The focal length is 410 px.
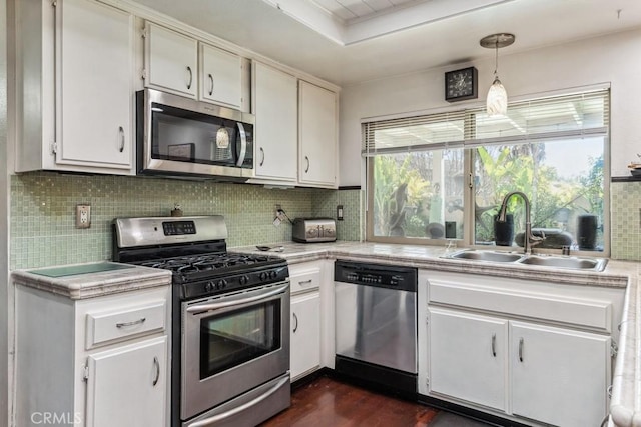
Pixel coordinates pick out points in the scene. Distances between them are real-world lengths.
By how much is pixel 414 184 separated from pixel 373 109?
28.2 inches

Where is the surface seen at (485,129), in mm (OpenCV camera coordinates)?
(1173, -599, 2910)

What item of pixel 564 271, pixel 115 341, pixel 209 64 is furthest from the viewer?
pixel 209 64

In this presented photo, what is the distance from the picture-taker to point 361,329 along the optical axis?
2764mm

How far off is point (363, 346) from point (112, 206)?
1.79 meters

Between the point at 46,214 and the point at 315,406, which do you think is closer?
the point at 46,214

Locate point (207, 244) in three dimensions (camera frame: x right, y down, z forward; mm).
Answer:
(-734, 202, 2662)

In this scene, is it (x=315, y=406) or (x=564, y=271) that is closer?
(x=564, y=271)

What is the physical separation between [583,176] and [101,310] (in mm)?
2822

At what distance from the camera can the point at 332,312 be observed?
2896 millimetres

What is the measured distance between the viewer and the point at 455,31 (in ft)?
7.86

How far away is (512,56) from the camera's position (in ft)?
9.05

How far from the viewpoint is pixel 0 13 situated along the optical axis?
192 cm

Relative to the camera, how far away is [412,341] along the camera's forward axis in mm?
2551

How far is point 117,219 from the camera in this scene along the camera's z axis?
2217 mm

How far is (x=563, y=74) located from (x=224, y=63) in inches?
83.9

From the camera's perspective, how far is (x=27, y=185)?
77.2 inches

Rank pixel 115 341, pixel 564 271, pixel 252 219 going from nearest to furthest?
1. pixel 115 341
2. pixel 564 271
3. pixel 252 219

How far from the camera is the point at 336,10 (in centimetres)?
246

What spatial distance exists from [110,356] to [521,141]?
105 inches

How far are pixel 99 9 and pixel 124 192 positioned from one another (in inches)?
36.7

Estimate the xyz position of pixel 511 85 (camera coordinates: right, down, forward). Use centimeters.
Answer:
(129, -87, 276)

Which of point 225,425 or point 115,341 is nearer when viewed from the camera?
point 115,341
